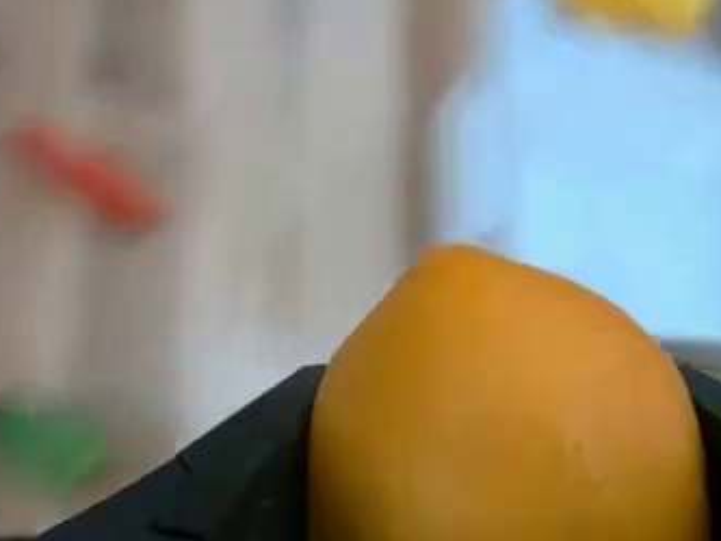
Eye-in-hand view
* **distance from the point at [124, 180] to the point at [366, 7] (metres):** 0.14
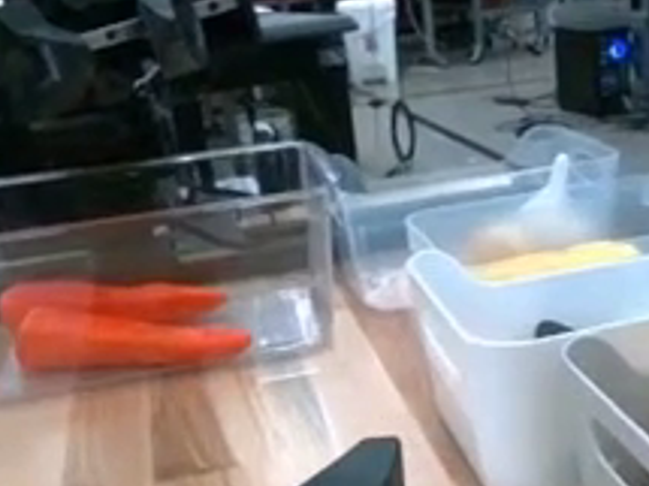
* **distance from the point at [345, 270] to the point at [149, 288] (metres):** 0.15
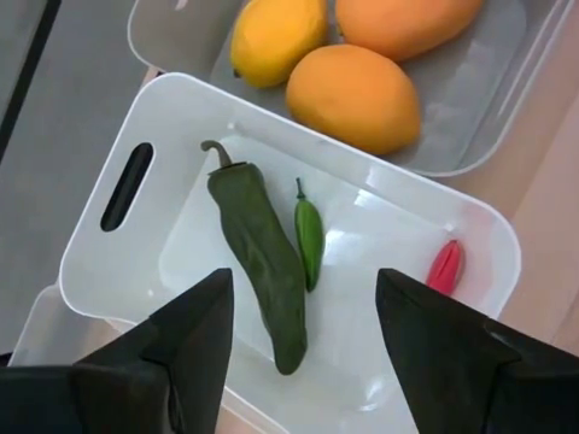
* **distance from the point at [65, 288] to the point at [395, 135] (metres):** 0.20
